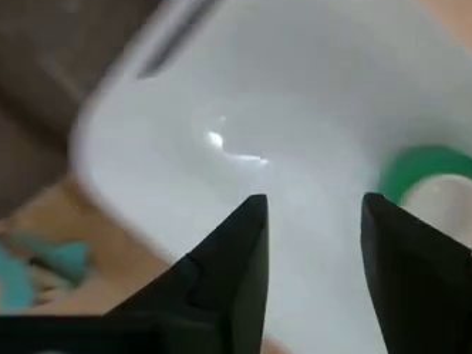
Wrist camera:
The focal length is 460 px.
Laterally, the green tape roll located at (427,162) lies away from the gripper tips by 6.7 cm right.
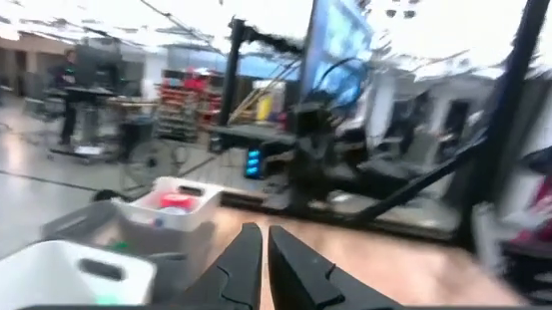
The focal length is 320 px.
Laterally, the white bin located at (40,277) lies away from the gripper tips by 24.0 cm left.
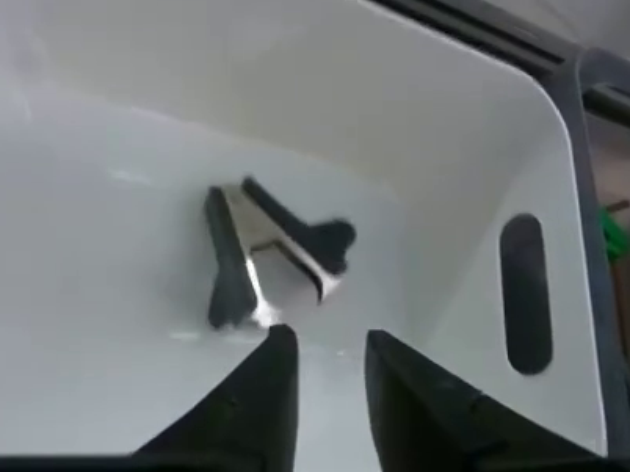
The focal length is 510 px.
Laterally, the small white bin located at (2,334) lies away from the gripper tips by 10.9 cm left.
